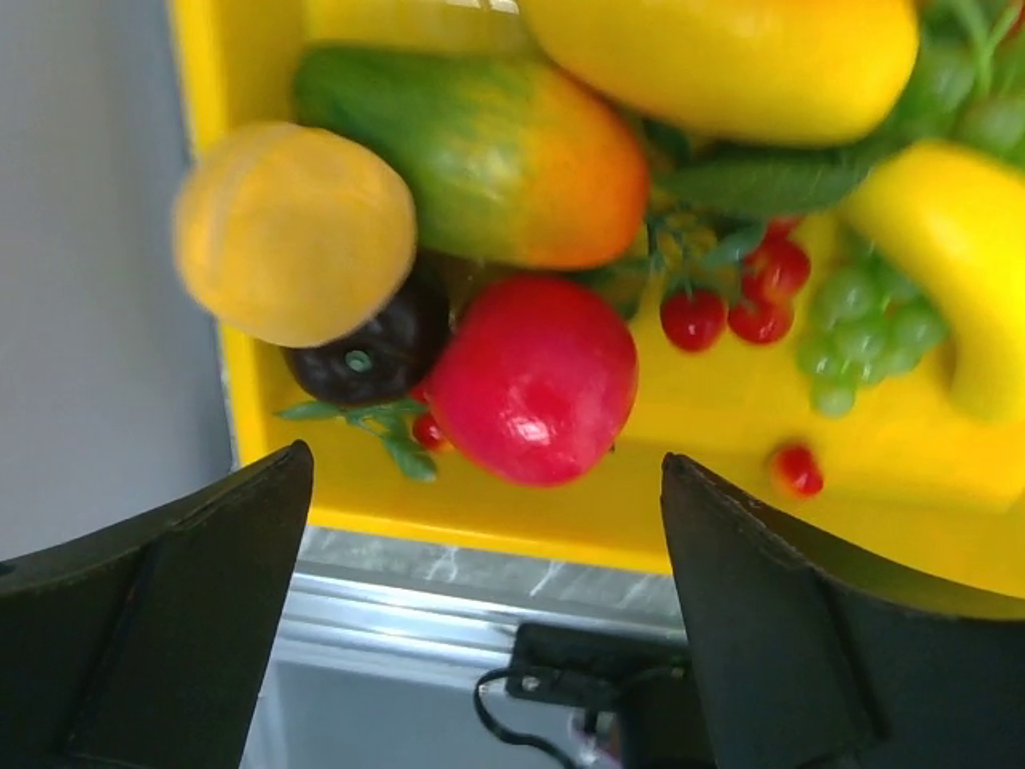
Question: A crop window starts centred on the image; to bring it closer to the orange-yellow fruit @ column 293, row 234, should it slide left or right?
Answer: left

Question: Suppose I flip the picture like a mirror. Where does the orange-yellow fruit @ column 293, row 234 land relative to the red fruit @ column 532, row 380: left or right?
Answer: right

